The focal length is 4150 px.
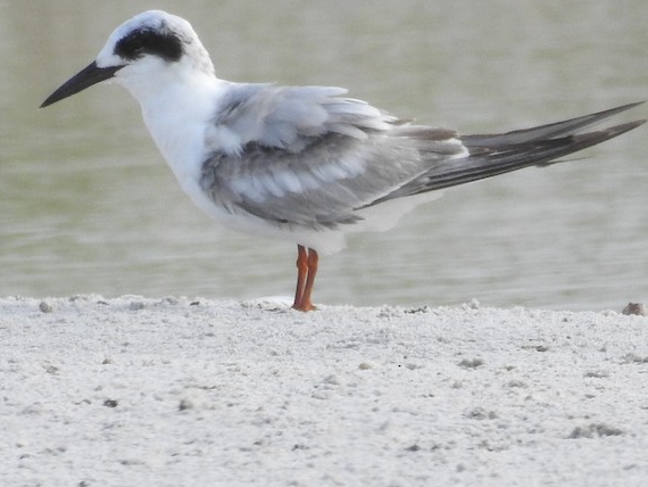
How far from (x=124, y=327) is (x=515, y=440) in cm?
276

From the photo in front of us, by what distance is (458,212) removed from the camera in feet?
61.1

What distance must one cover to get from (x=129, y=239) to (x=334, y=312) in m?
5.54

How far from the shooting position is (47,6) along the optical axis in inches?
1221

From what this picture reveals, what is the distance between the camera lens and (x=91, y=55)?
26.5 m

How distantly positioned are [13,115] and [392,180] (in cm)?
1110

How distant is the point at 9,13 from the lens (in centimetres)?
3084

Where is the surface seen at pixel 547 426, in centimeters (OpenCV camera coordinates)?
(53, 43, 979)

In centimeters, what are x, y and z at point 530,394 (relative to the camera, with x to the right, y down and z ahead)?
(51, 37, 1031)

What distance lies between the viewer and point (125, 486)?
361 inches

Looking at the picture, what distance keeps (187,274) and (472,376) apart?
6124 mm

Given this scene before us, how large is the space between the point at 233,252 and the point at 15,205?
209 cm

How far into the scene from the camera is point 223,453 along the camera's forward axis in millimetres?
9540

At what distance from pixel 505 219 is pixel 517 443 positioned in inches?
334

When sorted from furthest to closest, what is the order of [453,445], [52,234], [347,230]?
1. [52,234]
2. [347,230]
3. [453,445]

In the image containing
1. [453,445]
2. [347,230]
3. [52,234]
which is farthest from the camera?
[52,234]

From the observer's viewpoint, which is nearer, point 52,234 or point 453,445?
point 453,445

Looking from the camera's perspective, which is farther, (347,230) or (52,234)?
(52,234)

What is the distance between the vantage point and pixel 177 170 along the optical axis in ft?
43.7

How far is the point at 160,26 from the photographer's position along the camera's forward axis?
537 inches

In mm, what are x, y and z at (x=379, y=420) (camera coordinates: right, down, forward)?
(132, 423, 9935)

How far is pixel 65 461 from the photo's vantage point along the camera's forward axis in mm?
9590
